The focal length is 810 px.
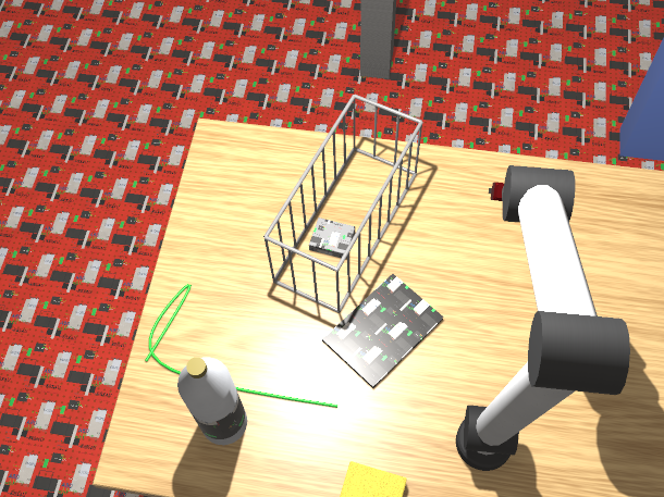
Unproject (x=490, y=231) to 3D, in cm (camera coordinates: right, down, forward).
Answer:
(33.4, -3.7, 172.0)

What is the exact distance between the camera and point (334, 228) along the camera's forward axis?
1.704 m

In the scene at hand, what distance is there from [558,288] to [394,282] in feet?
2.536

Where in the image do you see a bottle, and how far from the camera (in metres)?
(212,399), 1.310 metres

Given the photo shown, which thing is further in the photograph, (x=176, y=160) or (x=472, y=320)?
(x=176, y=160)

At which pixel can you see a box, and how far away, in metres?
(331, 237), 1.694 metres

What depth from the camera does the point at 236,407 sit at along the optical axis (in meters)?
1.413

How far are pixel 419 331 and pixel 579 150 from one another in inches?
54.92

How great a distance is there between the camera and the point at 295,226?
1.737 metres

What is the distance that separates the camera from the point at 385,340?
159.8 centimetres

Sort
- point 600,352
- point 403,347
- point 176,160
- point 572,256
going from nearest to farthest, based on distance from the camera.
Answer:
point 600,352, point 572,256, point 403,347, point 176,160

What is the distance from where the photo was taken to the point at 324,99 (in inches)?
112.73

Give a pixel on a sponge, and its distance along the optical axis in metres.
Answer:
(372, 489), 1.445 metres

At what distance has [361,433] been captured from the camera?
5.002 feet

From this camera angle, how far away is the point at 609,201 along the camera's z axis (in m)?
1.747

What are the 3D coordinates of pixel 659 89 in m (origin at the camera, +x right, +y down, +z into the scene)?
(0.963, -0.468, 2.410)

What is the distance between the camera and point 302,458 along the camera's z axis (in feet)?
4.938

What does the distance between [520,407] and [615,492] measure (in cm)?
54.9

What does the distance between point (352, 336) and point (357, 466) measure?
25.9 cm

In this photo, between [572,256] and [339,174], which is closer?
[572,256]
